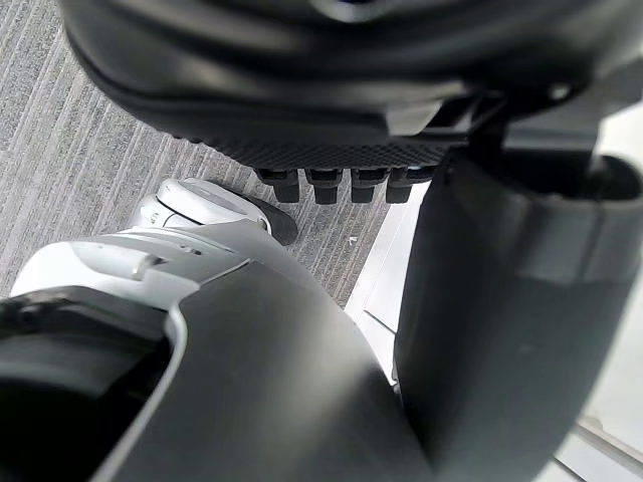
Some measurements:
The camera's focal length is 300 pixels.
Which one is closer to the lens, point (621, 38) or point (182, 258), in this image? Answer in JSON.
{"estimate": "point (621, 38)"}
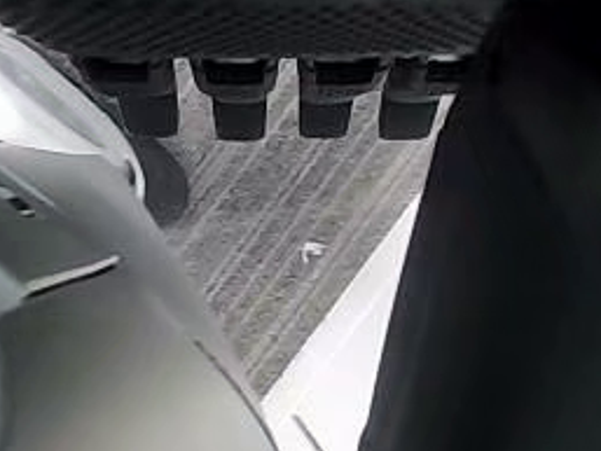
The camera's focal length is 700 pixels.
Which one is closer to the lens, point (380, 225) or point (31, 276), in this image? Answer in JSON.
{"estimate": "point (31, 276)"}
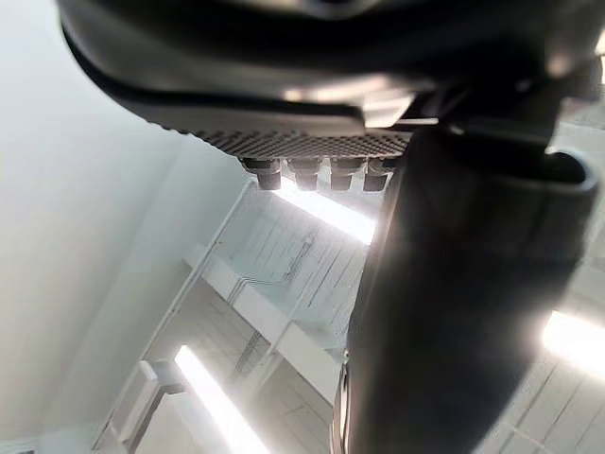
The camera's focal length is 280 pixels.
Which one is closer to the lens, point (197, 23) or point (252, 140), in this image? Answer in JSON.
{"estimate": "point (197, 23)"}
